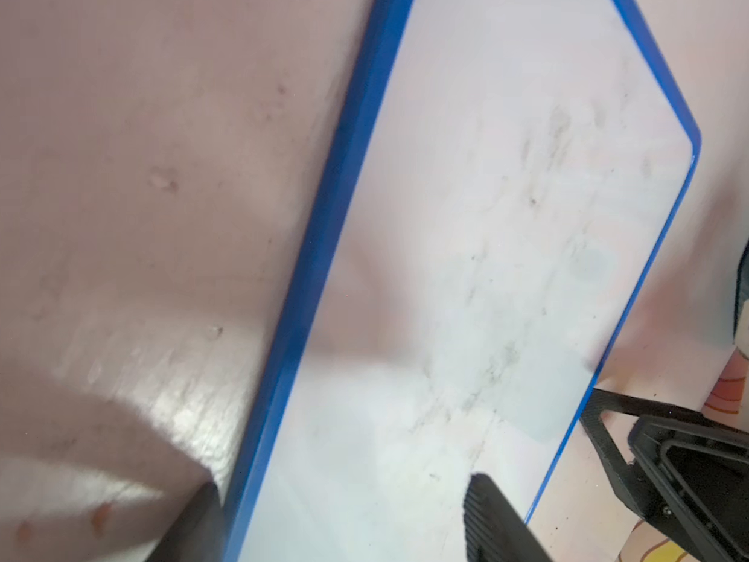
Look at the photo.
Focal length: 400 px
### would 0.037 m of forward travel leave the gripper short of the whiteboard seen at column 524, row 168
yes

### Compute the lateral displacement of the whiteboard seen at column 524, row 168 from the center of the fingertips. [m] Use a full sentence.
The off-center distance of the whiteboard seen at column 524, row 168 from the gripper centerline is 0.057 m right.

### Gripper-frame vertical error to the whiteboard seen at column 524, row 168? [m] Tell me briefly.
It's 0.061 m up in the gripper's frame.

